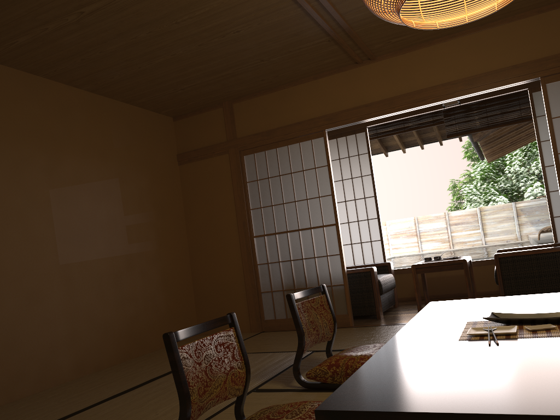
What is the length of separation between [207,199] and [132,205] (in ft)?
2.94

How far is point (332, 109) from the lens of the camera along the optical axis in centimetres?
475

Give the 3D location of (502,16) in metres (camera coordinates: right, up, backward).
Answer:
(1.85, 1.69, -4.04)

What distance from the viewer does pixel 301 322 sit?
2830 mm

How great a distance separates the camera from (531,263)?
4298mm

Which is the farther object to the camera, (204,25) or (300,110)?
(300,110)

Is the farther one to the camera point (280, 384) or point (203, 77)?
point (203, 77)

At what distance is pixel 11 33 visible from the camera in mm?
3294

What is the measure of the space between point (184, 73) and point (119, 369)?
2.63 metres

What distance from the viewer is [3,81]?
3.72 metres

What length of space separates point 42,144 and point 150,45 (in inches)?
47.7

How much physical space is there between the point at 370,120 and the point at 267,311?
4.61 meters

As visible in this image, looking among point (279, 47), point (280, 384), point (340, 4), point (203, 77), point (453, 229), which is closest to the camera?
point (280, 384)

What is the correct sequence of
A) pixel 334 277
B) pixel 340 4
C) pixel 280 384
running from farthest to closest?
pixel 334 277 > pixel 340 4 > pixel 280 384

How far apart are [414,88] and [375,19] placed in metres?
0.87

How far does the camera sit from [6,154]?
3653mm

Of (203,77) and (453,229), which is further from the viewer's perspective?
(453,229)

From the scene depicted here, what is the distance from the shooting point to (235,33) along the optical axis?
3.72 metres

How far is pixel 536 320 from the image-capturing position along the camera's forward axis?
6.49ft

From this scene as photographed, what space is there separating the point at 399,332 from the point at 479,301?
2.84 feet

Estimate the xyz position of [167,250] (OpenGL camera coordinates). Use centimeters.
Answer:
(-120, -33, -516)

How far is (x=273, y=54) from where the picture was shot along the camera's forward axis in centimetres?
420

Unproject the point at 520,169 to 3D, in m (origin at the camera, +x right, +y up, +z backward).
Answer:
(7.30, 1.51, -14.69)
